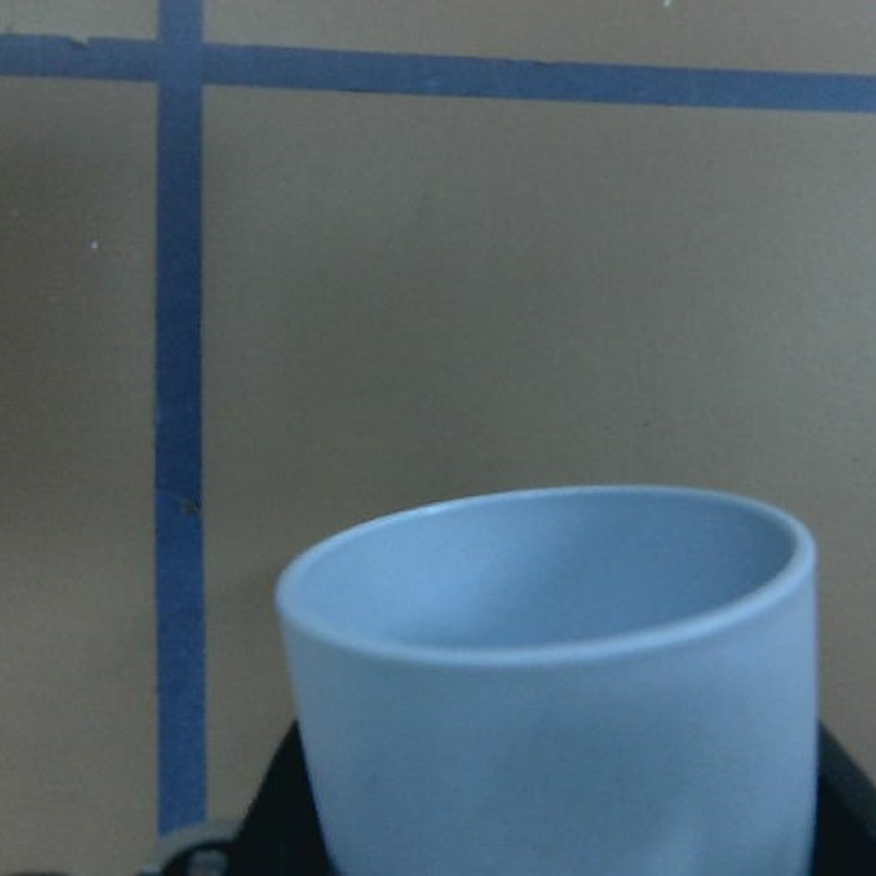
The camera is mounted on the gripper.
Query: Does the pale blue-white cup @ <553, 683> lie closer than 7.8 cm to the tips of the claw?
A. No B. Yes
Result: B
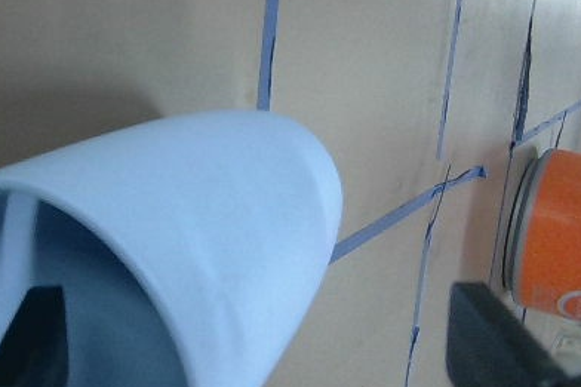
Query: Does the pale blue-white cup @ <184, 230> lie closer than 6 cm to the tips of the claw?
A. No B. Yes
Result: B
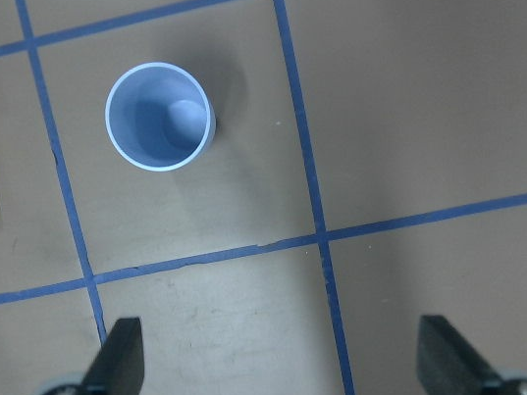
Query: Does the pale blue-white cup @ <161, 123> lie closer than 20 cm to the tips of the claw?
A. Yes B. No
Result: B
